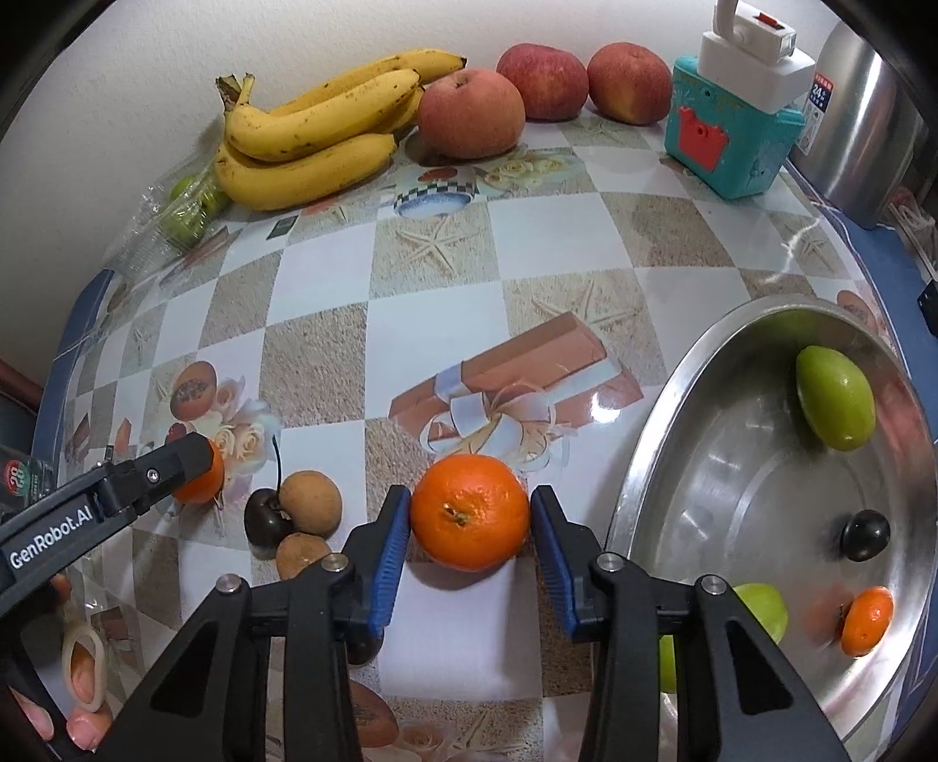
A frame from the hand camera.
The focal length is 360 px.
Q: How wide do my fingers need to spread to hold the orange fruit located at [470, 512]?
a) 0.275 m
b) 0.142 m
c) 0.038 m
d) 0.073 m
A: c)
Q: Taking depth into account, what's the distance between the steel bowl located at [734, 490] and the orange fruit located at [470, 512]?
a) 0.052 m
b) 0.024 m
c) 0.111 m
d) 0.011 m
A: c)
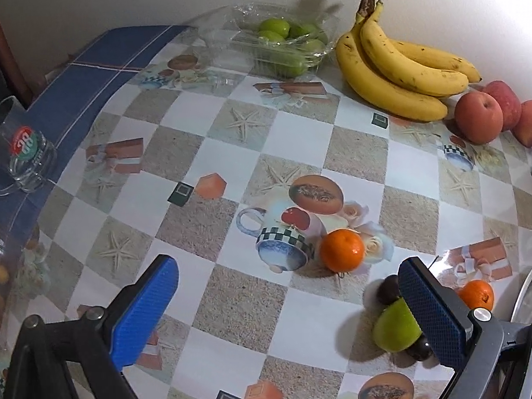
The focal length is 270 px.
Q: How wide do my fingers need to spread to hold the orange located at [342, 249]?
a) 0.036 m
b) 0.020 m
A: a)
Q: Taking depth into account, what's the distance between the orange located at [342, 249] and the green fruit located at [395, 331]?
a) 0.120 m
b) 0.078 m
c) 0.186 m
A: b)
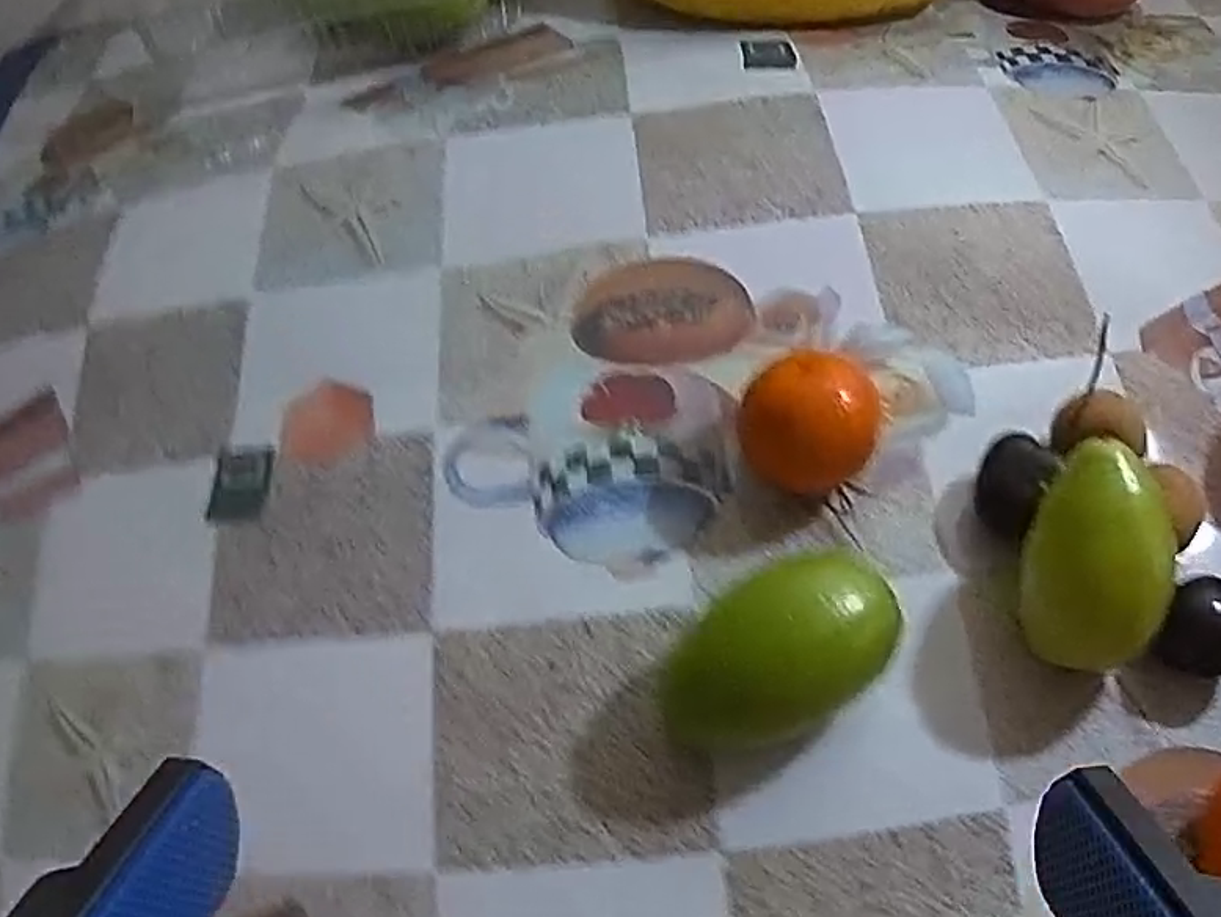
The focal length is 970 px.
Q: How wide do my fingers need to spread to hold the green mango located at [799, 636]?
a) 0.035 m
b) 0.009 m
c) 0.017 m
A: a)
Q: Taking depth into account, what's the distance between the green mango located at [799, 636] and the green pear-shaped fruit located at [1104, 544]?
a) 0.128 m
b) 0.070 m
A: b)
